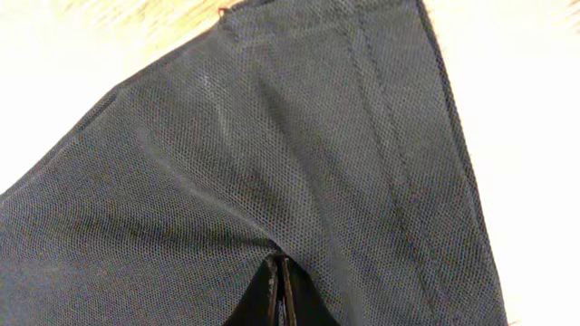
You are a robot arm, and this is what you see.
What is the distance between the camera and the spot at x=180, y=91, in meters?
0.096
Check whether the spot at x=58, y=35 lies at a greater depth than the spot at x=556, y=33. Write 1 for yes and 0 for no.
1
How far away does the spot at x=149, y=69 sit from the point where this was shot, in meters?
0.096
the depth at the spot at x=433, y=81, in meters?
0.083
